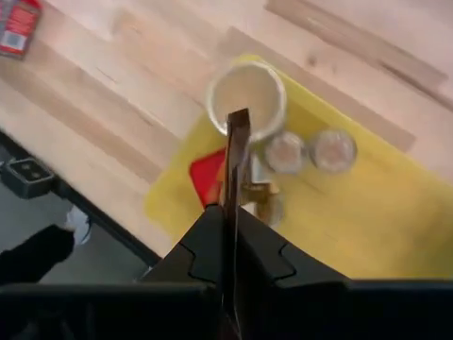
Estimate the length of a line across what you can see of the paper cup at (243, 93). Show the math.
Physical size: about 5.9 cm
Edges: (234, 64), (259, 141)
Size in the image = sqrt((259 - 234)^2 + (141 - 64)^2) = 81 px
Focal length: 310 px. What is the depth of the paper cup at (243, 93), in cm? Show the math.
Distance = focal length * physical size / size in the image = 310 * 5.9 / 81 = 22.6 cm
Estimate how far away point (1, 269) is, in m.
0.891
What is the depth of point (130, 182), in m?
0.388
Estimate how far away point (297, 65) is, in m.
0.314
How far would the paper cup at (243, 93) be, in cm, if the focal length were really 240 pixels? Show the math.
Distance = focal length * physical size / size in the image = 240 * 5.9 / 81 = 17.5 cm
